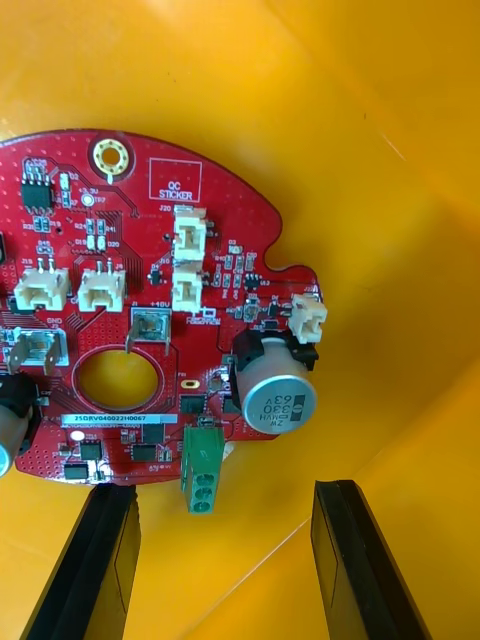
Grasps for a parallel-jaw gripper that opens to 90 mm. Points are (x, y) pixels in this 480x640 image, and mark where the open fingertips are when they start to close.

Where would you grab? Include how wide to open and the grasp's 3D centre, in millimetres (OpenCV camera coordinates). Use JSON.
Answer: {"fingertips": [[139, 454], [257, 459]], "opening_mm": 32, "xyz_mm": [-8, 39, 103]}

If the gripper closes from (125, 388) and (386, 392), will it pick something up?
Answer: Yes

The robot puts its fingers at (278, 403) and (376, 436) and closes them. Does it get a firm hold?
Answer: No

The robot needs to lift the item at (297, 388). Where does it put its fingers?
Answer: [[205, 341], [326, 384]]

